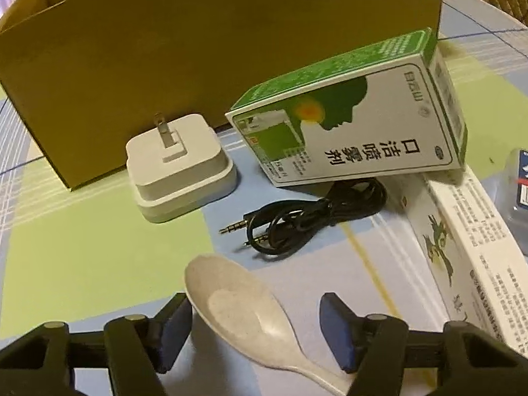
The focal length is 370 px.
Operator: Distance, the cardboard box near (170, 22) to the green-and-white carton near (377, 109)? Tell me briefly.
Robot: I'd say 129mm.
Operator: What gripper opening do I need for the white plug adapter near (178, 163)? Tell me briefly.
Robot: About 58mm.
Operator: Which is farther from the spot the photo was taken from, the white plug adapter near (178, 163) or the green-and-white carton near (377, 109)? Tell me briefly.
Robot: My answer is the white plug adapter.
